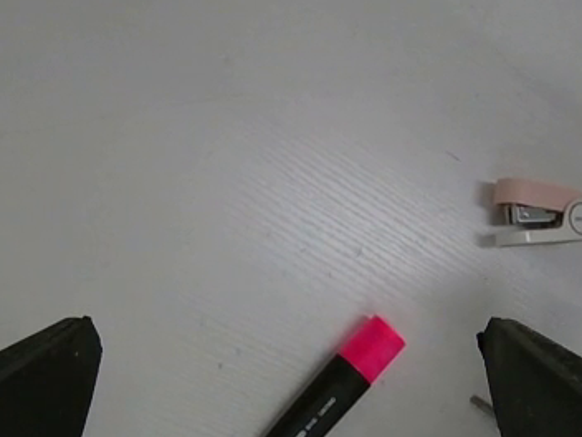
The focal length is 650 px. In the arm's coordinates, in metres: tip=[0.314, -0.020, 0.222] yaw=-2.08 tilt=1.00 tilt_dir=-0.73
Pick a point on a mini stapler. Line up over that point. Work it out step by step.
Mini stapler: at (548, 214)
Spot straight below the gripper: (181, 319)
Gap right in the picture ≈ 0.221 m
Gap up in the picture ≈ 0.063 m
Picture right, in the arm's axes = (cos(yaw), sin(yaw)) = (cos(-2.08), sin(-2.08)) = (-0.487, -0.873)
Picture up, in the arm's axes = (-sin(yaw), cos(yaw)) = (0.873, -0.487)
Move = gap right · picture right + gap up · picture up = 0.221 · (-0.487, -0.873) + 0.063 · (0.873, -0.487) = (-0.053, -0.224) m
New position = tip + move = (0.314, -0.020) + (-0.053, -0.224) = (0.261, -0.244) m
Length of the move = √((-0.053)² + (-0.224)²) = 0.230 m
Already lined up (within 0.02 m)? 0.230 ≥ 0.02, so no
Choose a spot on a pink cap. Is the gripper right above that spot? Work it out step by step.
Pink cap: at (374, 343)
Spot straight below the gripper: (181, 319)
Gap right in the picture ≈ 0.107 m
Gap up in the picture ≈ -0.015 m
Picture right, in the arm's axes = (cos(yaw), sin(yaw)) = (cos(-2.08), sin(-2.08)) = (-0.487, -0.873)
Picture up, in the arm's axes = (-sin(yaw), cos(yaw)) = (0.873, -0.487)
Move = gap right · picture right + gap up · picture up = 0.107 · (-0.487, -0.873) + (-0.015) · (0.873, -0.487) = (-0.065, -0.086) m
New position = tip + move = (0.314, -0.020) + (-0.065, -0.086) = (0.249, -0.106) m
Length of the move = √((-0.065)² + (-0.086)²) = 0.108 m
Lined up (within 0.02 m)? 0.108 ≥ 0.02, so no
